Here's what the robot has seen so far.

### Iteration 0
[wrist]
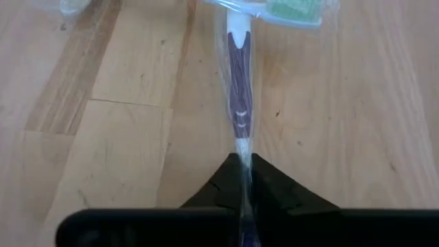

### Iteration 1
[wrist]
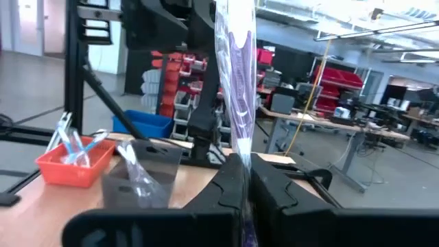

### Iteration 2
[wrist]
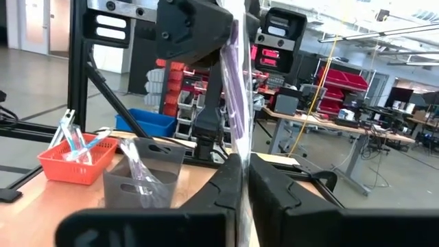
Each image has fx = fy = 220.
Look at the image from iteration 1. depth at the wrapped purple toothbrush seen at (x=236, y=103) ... 11.2 centimetres.
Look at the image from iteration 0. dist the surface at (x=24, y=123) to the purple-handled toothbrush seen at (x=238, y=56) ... 10.7 centimetres.
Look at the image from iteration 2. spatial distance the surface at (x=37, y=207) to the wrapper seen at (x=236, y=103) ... 46.3 centimetres.
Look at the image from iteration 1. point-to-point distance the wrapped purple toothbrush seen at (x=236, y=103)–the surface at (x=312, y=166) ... 326.4 centimetres.
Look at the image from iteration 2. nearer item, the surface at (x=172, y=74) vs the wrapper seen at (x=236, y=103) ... The wrapper seen at (x=236, y=103).
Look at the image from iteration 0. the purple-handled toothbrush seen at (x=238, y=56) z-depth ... 11.5 centimetres.
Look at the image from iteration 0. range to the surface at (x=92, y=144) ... 9.9 centimetres.
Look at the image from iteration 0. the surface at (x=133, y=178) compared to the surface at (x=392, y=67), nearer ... The surface at (x=133, y=178).
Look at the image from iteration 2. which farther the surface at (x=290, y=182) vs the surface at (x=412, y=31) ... The surface at (x=412, y=31).
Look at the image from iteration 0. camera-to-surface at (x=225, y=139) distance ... 10.3 centimetres.
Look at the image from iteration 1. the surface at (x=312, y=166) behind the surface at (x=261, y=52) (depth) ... 84.6 centimetres.
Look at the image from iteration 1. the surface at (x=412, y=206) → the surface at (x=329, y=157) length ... 119.1 centimetres.
